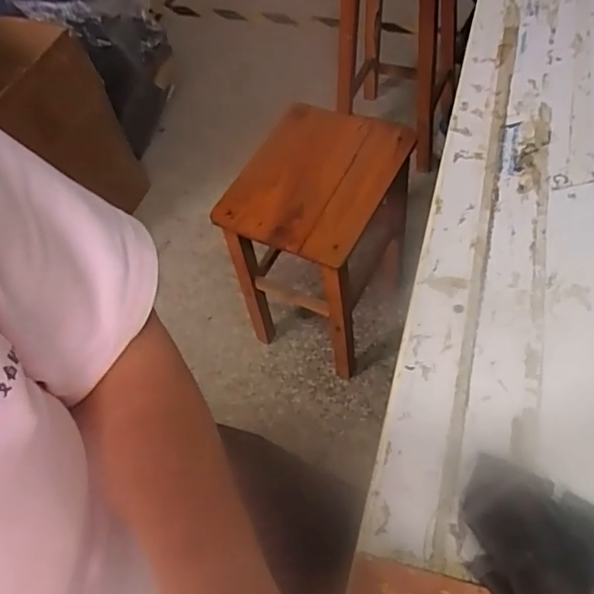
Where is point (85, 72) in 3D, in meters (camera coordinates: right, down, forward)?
(-0.480, -0.518, 1.302)

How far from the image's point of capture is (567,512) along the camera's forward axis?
1.058ft

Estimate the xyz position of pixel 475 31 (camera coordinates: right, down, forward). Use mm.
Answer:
(206, -303, 617)

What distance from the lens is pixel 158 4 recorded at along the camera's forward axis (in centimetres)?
253.5

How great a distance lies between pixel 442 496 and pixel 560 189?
0.291 m

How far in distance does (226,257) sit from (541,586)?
1.274 m

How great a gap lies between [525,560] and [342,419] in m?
0.918

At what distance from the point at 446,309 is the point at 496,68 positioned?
31.9cm

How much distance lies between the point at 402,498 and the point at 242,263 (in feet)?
2.446

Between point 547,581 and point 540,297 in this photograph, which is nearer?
point 547,581

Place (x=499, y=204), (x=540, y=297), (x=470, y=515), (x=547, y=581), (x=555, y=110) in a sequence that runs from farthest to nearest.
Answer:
(x=555, y=110) > (x=499, y=204) > (x=540, y=297) > (x=470, y=515) > (x=547, y=581)

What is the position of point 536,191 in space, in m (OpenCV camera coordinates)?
(0.214, -0.094, 0.477)

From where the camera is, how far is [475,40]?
60.9 cm

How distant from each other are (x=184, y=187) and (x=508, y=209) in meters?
1.326

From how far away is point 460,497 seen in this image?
1.123ft

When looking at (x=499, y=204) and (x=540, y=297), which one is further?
(x=499, y=204)

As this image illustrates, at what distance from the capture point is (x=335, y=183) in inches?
36.34

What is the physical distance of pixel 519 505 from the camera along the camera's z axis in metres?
0.327

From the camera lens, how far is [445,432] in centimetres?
36.6

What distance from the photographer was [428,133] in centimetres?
160.5

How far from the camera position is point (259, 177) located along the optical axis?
3.122ft

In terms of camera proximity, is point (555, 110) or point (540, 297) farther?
point (555, 110)

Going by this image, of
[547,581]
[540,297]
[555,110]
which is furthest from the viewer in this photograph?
[555,110]
